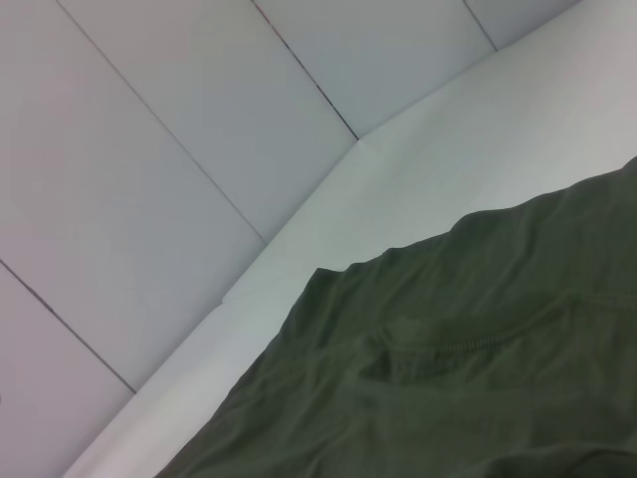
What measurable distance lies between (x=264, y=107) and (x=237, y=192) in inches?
8.91

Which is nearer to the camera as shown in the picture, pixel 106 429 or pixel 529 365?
pixel 529 365

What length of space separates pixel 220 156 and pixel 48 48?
1.185 feet

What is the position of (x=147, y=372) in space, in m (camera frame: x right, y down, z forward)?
(-0.302, 0.223, 1.039)

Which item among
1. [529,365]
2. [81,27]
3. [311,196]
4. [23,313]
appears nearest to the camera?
[529,365]

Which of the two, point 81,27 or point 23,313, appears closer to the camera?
point 23,313

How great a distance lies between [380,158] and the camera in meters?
1.154

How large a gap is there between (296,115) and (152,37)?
35.5cm

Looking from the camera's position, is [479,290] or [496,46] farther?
[496,46]

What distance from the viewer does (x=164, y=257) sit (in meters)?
1.113

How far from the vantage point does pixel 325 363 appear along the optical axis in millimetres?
542

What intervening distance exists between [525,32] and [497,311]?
2.907 feet

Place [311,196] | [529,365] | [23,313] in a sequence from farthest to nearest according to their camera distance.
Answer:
[311,196] → [23,313] → [529,365]

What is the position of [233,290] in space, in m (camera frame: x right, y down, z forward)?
(-0.168, 0.089, 1.120)

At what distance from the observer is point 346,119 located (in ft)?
4.851

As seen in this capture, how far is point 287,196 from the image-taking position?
1.331 metres

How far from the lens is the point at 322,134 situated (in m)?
1.442

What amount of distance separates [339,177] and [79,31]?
566 millimetres

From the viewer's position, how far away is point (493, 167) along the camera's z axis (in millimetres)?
685

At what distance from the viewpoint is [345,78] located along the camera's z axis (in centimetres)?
140.4

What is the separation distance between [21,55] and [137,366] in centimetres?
56.4

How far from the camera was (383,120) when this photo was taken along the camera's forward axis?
1.430 m

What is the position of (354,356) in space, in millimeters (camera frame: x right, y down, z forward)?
(26, 97, 518)
